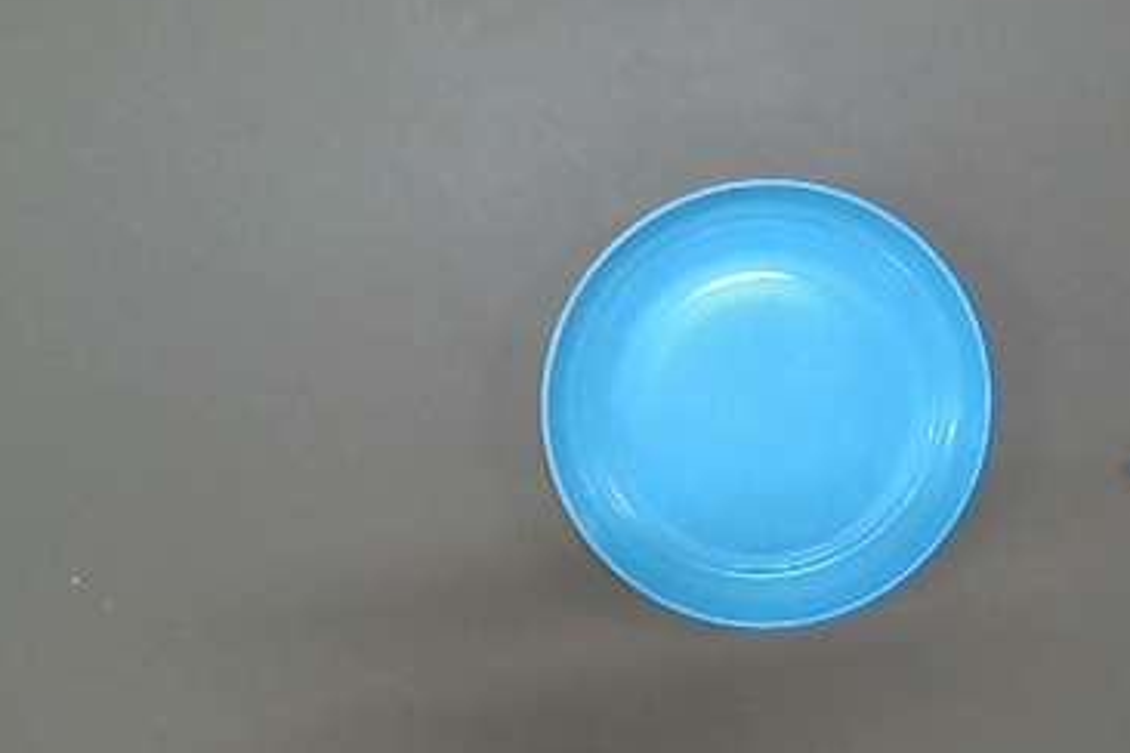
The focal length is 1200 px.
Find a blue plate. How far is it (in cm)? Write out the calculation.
Position in the image: (767, 368)
Opposite edges: (544, 402), (989, 402)
Apparent span = 989 - 544 = 445 px
Actual span ≈ 19.5 cm
Distance from the camera = focal length * actual span / apparent span = 1200 * 19.5 / 445 = 52.6 cm
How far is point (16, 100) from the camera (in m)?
0.515
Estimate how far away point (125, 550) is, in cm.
54.6
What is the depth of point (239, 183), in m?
0.524
